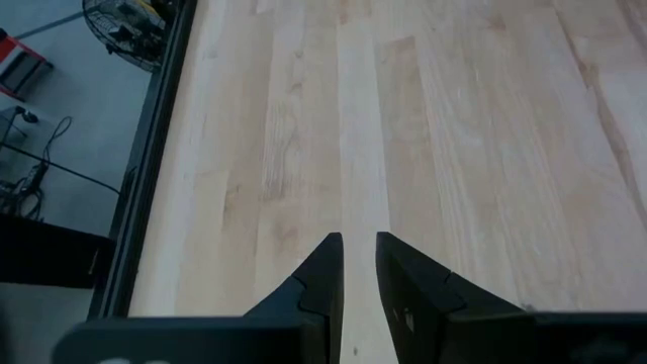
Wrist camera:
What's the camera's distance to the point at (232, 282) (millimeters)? 344 millimeters
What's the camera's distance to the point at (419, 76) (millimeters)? 363 millimeters
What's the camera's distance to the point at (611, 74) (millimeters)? 295 millimeters
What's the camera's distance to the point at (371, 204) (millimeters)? 324 millimeters
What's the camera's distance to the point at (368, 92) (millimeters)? 378 millimeters
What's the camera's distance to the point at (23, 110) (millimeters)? 2454 millimeters
